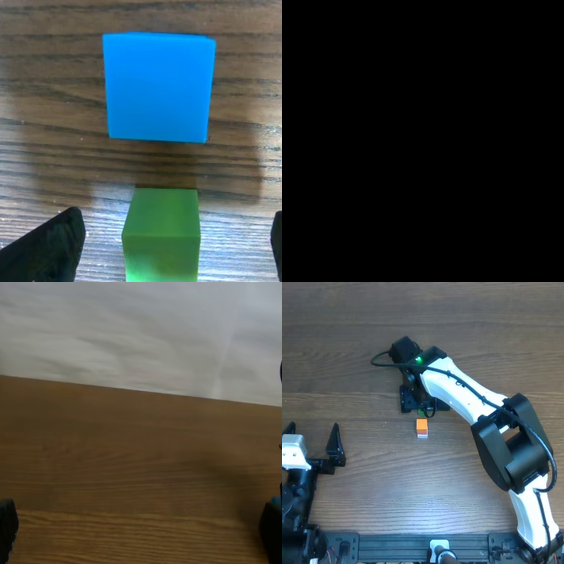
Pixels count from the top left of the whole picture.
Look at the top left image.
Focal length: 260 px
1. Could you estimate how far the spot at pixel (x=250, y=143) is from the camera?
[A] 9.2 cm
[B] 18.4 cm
[A]
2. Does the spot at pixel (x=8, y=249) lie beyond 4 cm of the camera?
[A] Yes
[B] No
[A]
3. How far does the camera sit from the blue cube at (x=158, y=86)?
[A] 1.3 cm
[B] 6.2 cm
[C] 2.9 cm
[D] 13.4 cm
[B]
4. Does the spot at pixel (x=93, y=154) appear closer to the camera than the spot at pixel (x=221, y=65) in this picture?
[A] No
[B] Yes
[A]
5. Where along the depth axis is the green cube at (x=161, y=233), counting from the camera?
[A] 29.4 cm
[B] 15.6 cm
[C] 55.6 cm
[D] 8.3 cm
[D]
